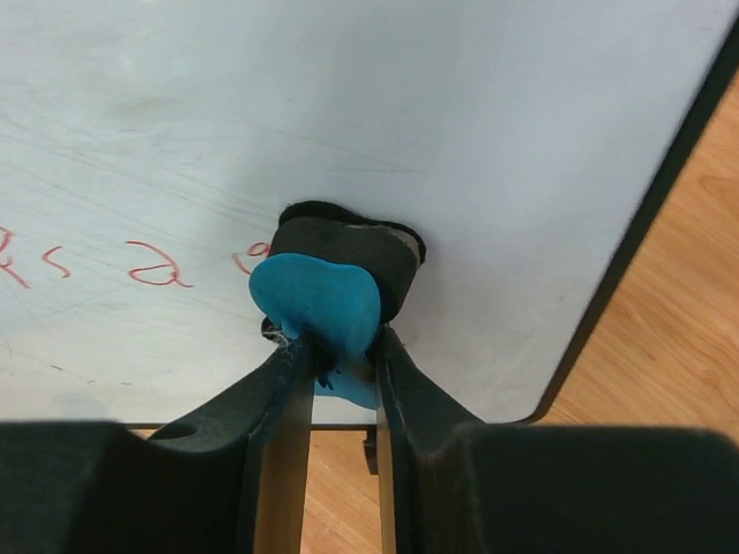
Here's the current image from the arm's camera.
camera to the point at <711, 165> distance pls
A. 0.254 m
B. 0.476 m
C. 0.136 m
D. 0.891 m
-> A
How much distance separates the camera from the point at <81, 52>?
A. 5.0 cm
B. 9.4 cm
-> B
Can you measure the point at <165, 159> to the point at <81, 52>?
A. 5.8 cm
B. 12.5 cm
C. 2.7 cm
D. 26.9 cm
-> C
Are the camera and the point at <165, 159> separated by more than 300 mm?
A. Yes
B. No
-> B
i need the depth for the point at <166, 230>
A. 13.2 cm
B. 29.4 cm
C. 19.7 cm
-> A
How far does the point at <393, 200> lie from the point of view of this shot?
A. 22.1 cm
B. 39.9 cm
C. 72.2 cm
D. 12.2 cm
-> D
